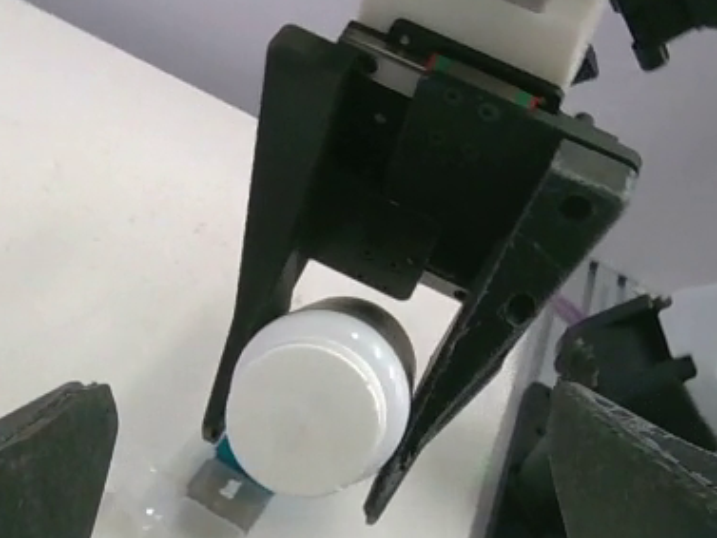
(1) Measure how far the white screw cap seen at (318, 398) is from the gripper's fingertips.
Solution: 1.2 inches
